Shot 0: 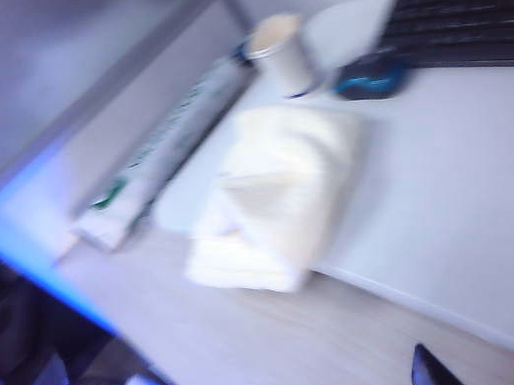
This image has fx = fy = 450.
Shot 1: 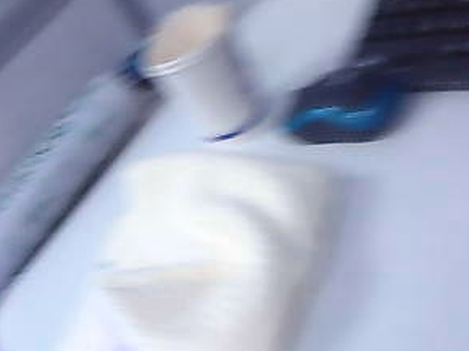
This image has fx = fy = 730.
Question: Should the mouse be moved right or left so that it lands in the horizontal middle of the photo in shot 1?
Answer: left

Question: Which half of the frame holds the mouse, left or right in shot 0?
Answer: right

